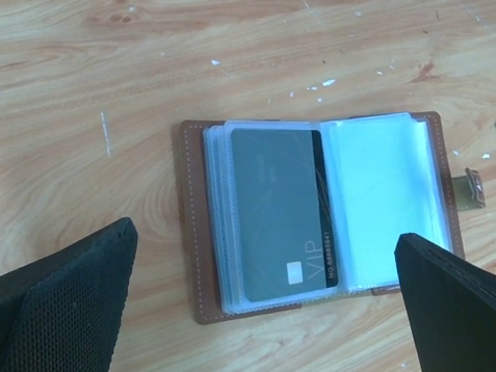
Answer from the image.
Q1. Looking at the picture, would you say the card holder at (x=193, y=178) is left or right of the wallet?
A1. left

Q2. Is the wallet narrow enough to grasp if the fingers open to 0.06 m? (yes/no)
A2. No

